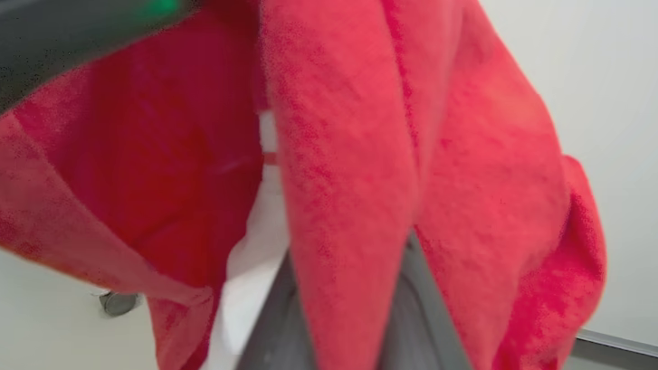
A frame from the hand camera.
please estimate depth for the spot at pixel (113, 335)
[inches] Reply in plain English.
Around 31.7 in.
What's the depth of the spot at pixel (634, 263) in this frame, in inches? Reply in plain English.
Roughly 23.0 in from the viewpoint.
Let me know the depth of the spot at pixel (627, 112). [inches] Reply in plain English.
It's about 19.8 in away.
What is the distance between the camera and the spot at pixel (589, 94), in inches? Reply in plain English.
The spot at pixel (589, 94) sits about 20.1 in away.
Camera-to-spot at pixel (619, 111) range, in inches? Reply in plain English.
Close to 19.9 in.
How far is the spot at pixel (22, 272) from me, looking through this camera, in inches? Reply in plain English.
About 37.9 in.
